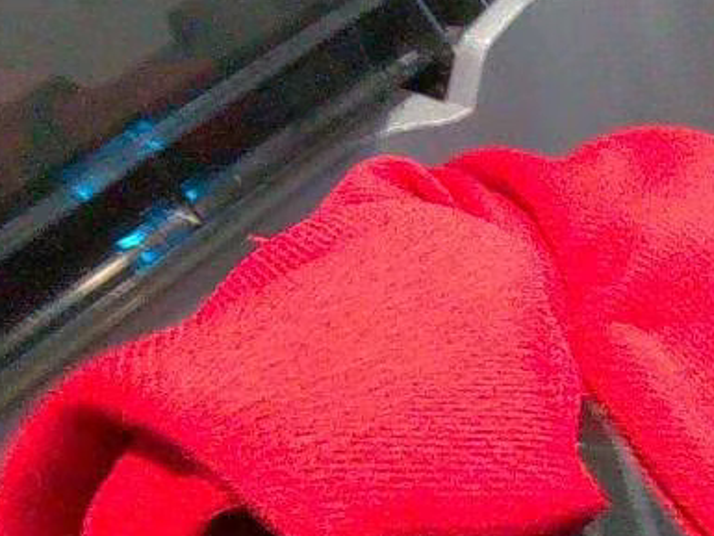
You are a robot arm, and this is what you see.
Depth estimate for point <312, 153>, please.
10 in
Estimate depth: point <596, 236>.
4 in
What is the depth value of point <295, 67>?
10 in
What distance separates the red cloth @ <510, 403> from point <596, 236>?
2 in
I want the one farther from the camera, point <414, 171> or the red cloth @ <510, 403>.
point <414, 171>
